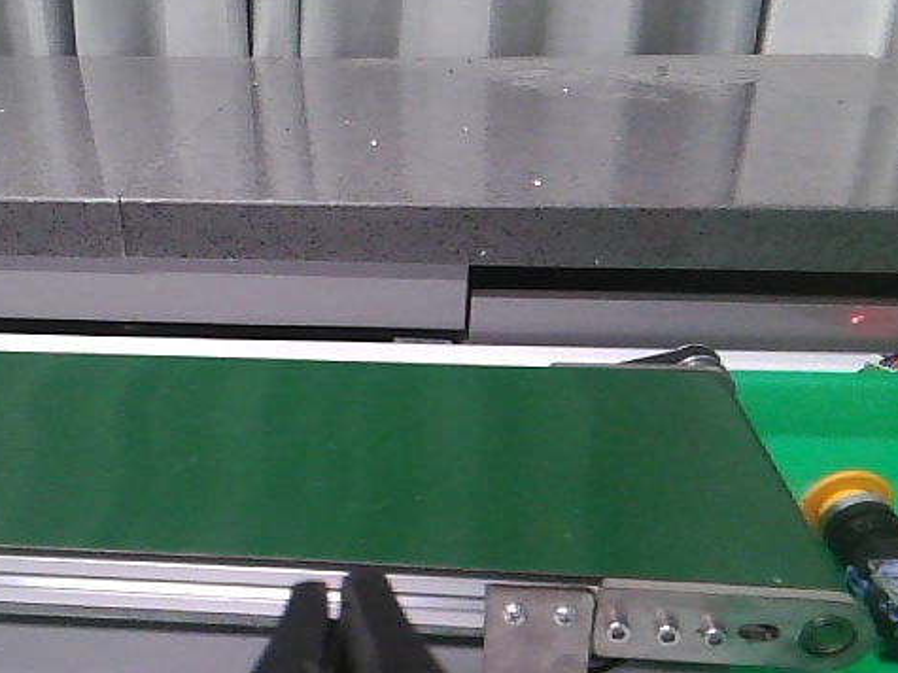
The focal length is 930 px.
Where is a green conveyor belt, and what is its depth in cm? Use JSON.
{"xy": [244, 462], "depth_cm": 35.4}
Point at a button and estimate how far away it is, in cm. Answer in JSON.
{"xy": [866, 535], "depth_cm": 36.9}
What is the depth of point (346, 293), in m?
0.610
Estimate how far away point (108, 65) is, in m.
1.074
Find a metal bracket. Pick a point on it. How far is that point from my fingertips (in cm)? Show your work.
Where the fingertips would meet: pixel (354, 649), depth ≈ 11.7 cm
Metal bracket: pixel (543, 664), depth ≈ 30.2 cm
Forward = object depth - fingertip depth = 30.2 - 11.7 = 18.5 cm
Right of the fingertips ≈ 6.6 cm
Down from the fingertips ≈ 5.5 cm
Total distance = √(forward² + right² + down²) = √(18.5² + 6.6² + 5.5²) = 20.4 cm
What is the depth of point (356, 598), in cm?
10.6
